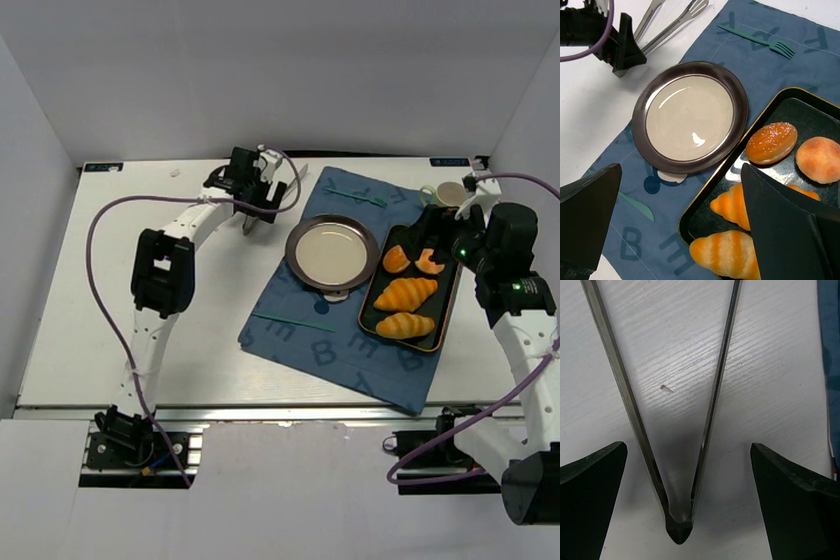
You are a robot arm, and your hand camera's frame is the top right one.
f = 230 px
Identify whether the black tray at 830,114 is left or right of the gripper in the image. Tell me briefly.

Should be right.

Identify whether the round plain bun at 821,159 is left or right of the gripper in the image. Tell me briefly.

Should be right.

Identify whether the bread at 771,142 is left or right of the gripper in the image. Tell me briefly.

Should be right.

